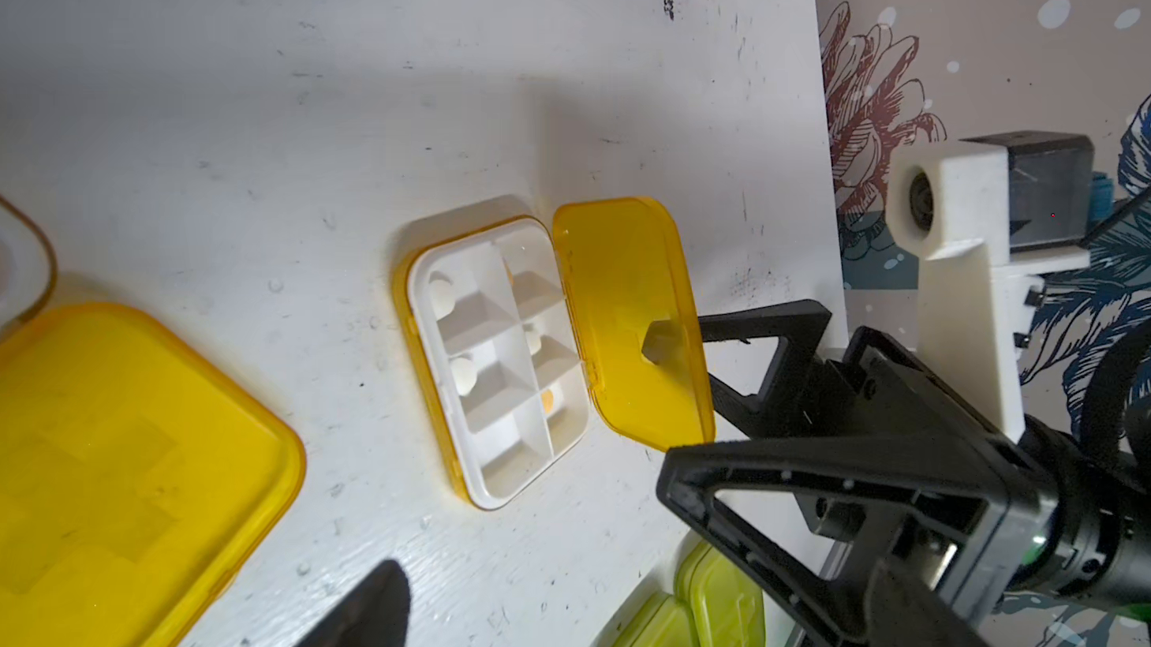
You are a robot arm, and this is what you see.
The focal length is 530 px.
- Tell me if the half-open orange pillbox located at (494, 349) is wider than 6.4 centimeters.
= yes
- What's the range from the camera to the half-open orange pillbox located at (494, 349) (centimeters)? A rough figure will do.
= 22
